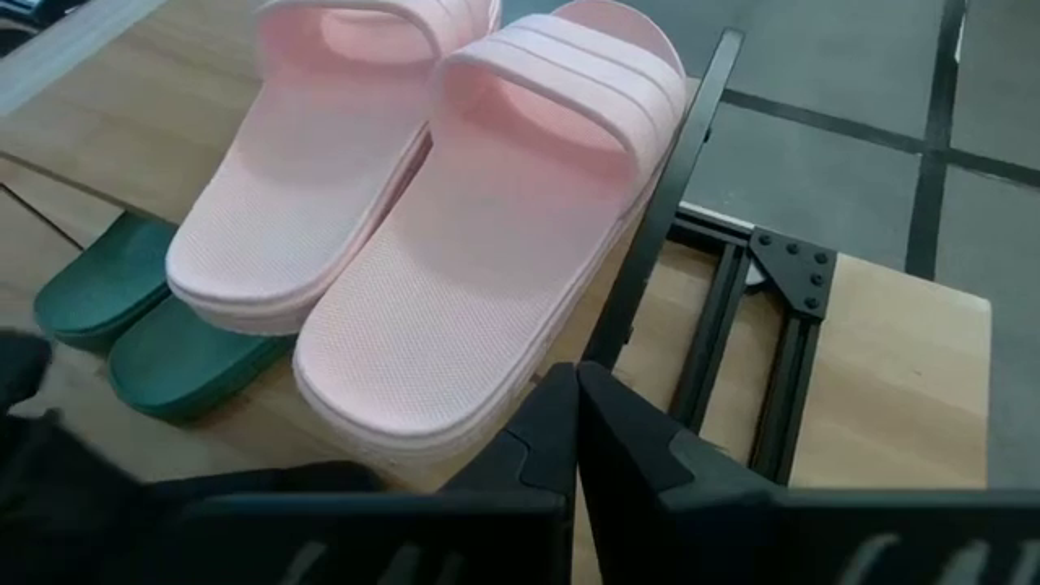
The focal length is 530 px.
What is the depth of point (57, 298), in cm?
37.1
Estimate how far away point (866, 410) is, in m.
0.341
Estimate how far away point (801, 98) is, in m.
1.626
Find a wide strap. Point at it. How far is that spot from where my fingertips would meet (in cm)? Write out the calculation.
Where the fingertips would meet: at (583, 385), depth: about 10.9 cm
Wide strap: at (558, 57), depth: about 21.2 cm
Ahead = object depth - fingertip depth = 21.2 - 10.9 = 10.3 cm
Right of the fingertips: about 0.0 cm
Down from the fingertips: about -11.4 cm
Total distance = sqrt(ahead^2 + right^2 + down^2) = sqrt(10.3^2 + 0.0^2 + (-11.4)^2) = 15.4 cm
